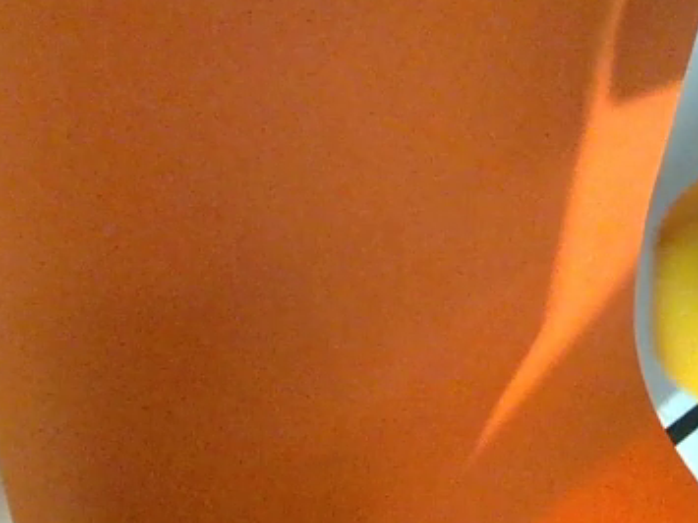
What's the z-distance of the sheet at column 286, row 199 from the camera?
Roughly 86 mm.
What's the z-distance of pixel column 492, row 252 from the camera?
Roughly 104 mm.
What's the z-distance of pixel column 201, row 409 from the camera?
Roughly 80 mm.
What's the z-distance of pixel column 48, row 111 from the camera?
Roughly 71 mm.
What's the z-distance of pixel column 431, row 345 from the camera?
Roughly 98 mm.
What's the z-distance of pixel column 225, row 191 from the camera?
Roughly 82 mm.
